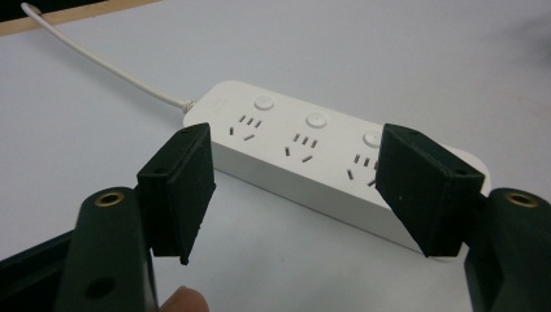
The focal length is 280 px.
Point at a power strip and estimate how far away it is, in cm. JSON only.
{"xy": [293, 146], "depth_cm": 18.9}
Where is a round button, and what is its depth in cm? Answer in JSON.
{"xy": [264, 103], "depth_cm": 21.3}
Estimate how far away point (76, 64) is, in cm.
30.1
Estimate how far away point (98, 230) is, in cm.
6.1
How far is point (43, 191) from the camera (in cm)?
19.7
